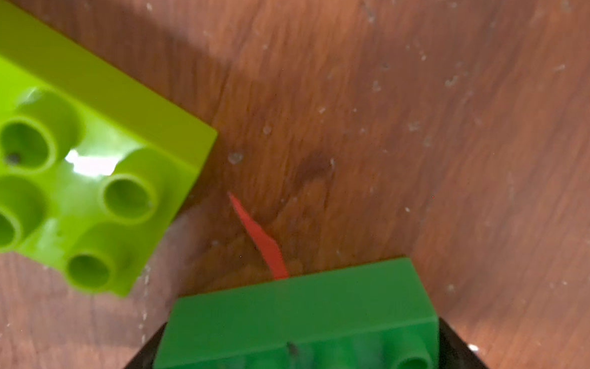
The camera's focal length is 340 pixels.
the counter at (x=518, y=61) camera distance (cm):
7.3
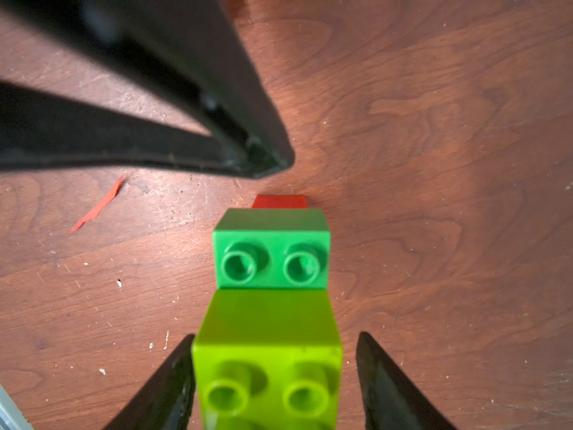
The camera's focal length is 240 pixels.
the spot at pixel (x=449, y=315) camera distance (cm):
19.0
